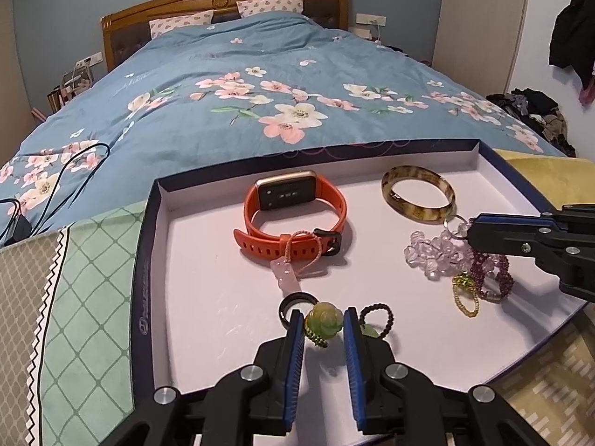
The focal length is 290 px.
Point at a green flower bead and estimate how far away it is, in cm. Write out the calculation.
Position in the image: (325, 317)
Endpoints: (314, 333), (336, 307)
Apparent size = sqrt((336 - 314)^2 + (333 - 307)^2) = 34 px
True size: about 1.5 cm
Distance from the camera = focal length * true size / apparent size = 290 * 1.5 / 34 = 12.8 cm
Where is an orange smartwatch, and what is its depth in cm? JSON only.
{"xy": [299, 187], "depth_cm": 19.2}
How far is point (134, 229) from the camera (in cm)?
18.5
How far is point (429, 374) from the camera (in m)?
0.128
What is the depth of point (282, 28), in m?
1.314
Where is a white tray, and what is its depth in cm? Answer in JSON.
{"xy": [208, 313], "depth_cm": 14.6}
